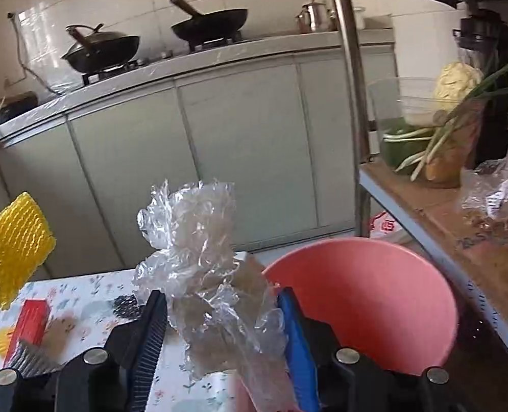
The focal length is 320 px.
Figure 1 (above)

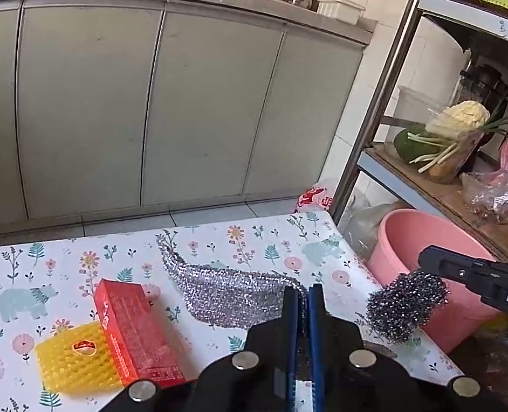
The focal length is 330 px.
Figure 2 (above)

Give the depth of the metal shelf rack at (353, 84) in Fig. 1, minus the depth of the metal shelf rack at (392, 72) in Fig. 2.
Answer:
-9.3cm.
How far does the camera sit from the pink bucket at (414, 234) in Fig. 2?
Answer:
50.9cm.
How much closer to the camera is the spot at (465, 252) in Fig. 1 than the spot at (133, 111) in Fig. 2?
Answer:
57.9cm.
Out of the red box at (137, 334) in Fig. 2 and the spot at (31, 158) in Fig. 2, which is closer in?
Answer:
The red box at (137, 334) in Fig. 2.
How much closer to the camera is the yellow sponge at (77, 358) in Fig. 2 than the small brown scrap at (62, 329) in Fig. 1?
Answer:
15.5cm.
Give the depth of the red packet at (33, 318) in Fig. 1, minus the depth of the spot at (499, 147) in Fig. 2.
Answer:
-40.4cm.
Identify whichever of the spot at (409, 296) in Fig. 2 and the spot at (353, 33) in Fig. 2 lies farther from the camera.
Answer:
The spot at (353, 33) in Fig. 2.
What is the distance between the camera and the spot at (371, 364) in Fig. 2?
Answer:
7.2cm.
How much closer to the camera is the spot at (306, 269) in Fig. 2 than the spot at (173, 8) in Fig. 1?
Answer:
88.5cm.
